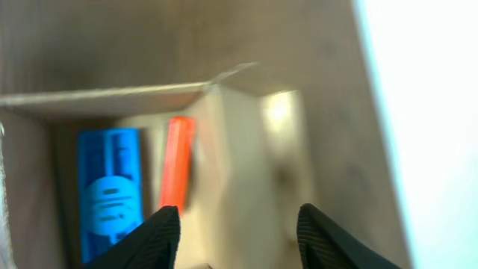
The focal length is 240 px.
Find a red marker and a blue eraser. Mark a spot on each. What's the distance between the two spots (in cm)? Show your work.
Red marker: pixel (175, 172), depth ≈ 24.6 cm
Blue eraser: pixel (108, 146), depth ≈ 23.5 cm
Gap in the image plane ≈ 6.8 cm
Depth gap = 24.6 - 23.5 = 1.1 cm
Total distance = √(gap in the image plane² + depth gap²) = √(6.8² + 1.1²) = 6.9 cm
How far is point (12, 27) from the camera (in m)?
0.231
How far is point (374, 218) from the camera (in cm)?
40.2
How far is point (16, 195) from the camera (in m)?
0.154
